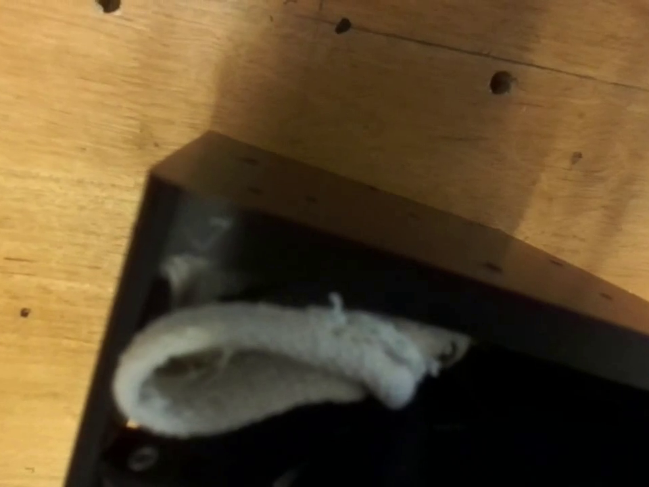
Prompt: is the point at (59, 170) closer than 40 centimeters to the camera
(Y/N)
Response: Y

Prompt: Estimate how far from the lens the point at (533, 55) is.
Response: That's 21.1 centimeters.

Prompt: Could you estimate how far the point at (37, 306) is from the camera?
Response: Its depth is about 20.9 centimeters.

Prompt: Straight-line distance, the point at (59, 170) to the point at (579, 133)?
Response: 22.0 centimeters or so.

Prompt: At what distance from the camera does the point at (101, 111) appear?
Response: Roughly 19.2 centimeters from the viewpoint.

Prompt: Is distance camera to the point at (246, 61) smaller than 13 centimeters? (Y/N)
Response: N

